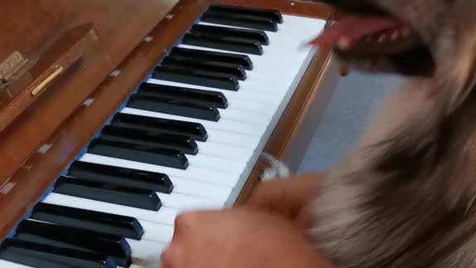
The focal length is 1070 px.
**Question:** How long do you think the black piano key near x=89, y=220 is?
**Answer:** ~8.8 cm

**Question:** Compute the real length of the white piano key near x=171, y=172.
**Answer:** ~13.4 cm

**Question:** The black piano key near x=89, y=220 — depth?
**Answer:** ~84.6 cm

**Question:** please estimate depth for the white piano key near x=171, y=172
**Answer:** ~90.6 cm

